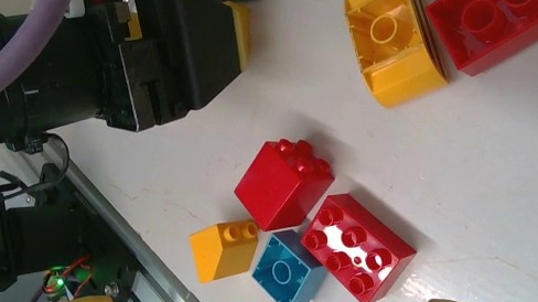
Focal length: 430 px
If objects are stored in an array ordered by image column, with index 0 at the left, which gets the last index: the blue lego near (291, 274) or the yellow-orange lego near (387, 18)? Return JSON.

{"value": "the yellow-orange lego"}

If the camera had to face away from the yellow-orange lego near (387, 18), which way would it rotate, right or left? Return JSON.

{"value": "left"}

